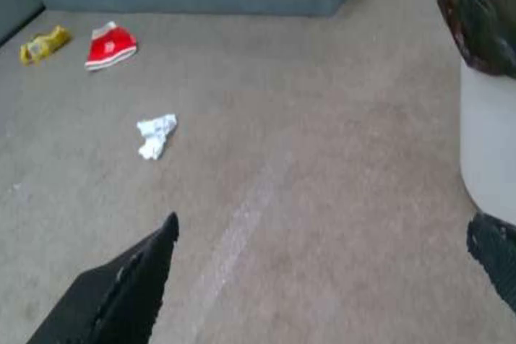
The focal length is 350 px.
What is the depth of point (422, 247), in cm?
46.8
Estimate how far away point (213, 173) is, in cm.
67.2
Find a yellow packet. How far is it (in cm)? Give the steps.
Position in the image: (44, 44)
Opposite edges: (20, 58), (69, 32)
Size in pixels = sqrt((69 - 20)^2 + (58 - 32)^2) = 55 px
Actual size ≈ 19.5 cm
Distance from the camera = focal length * actual size / size in pixels = 350 * 19.5 / 55 = 124.1 cm
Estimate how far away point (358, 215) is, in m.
0.525
